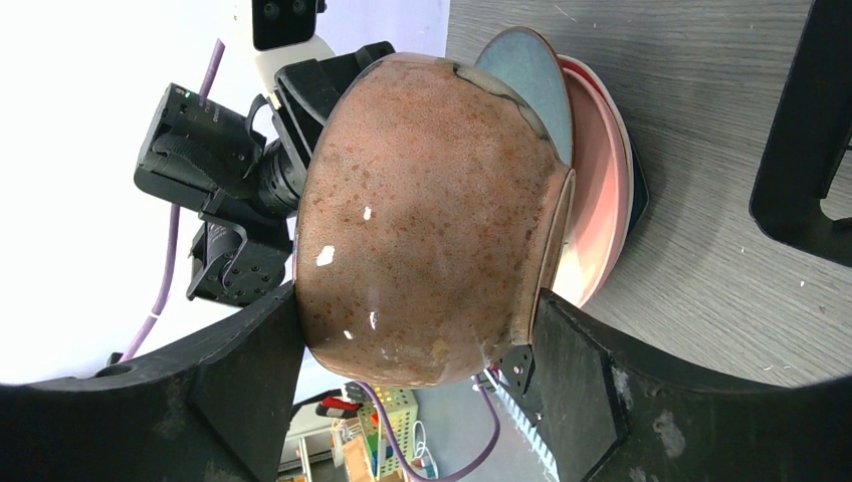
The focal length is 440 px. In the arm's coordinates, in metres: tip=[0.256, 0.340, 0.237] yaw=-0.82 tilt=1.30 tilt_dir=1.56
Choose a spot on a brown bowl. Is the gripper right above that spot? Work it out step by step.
Brown bowl: at (439, 186)
Spot straight below the gripper: (814, 253)
Gap right in the picture ≈ 0.032 m (measured in the arm's xy plane; from this camera angle, the point appears left of the landing spot)
Gap up in the picture ≈ 0.037 m
Picture right, in the arm's axes = (cos(yaw), sin(yaw)) = (cos(-0.82), sin(-0.82)) = (0.682, -0.731)
Picture up, in the arm's axes = (-sin(yaw), cos(yaw)) = (0.731, 0.682)
Move = gap right · picture right + gap up · picture up = 0.032 · (0.682, -0.731) + 0.037 · (0.731, 0.682) = (0.049, 0.002) m
New position = tip + move = (0.256, 0.340) + (0.049, 0.002) = (0.305, 0.342) m
Distance to move = √(0.049² + 0.002²) = 0.049 m
Lined up (within 0.02 m)? 0.049 ≥ 0.02, so no
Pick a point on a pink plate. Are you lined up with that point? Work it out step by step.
Pink plate: at (602, 191)
Spot straight below the gripper: (814, 253)
Gap right in the picture ≈ -0.098 m
Gap up in the picture ≈ 0.030 m
Picture right, in the arm's axes = (cos(yaw), sin(yaw)) = (cos(-0.82), sin(-0.82)) = (0.682, -0.731)
Picture up, in the arm's axes = (-sin(yaw), cos(yaw)) = (0.731, 0.682)
Move = gap right · picture right + gap up · picture up = -0.098 · (0.682, -0.731) + 0.030 · (0.731, 0.682) = (-0.045, 0.092) m
New position = tip + move = (0.256, 0.340) + (-0.045, 0.092) = (0.211, 0.432) m
Distance to move = √((-0.045)² + 0.092²) = 0.102 m
Lined up (within 0.02 m)? 0.102 ≥ 0.02, so no
